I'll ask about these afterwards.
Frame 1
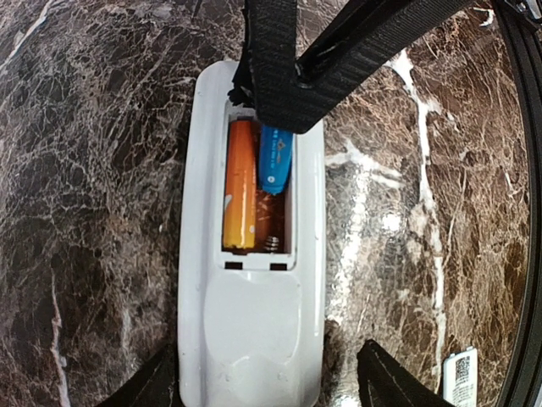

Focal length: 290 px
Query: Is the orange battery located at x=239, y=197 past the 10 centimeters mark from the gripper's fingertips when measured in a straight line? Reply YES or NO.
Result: NO
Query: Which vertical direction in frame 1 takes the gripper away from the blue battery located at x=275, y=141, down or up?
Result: down
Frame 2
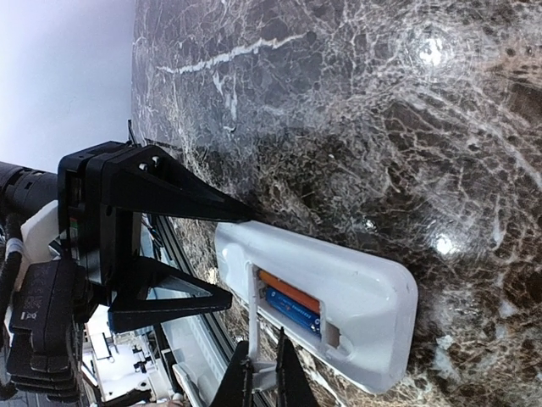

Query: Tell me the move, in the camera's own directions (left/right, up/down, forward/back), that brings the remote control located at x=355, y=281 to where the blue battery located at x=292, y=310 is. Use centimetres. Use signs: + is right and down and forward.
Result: -1.6, +2.1, +3.2
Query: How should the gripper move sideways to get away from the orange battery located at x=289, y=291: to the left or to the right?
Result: left
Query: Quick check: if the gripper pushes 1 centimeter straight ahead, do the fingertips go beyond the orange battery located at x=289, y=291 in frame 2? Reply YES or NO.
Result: NO
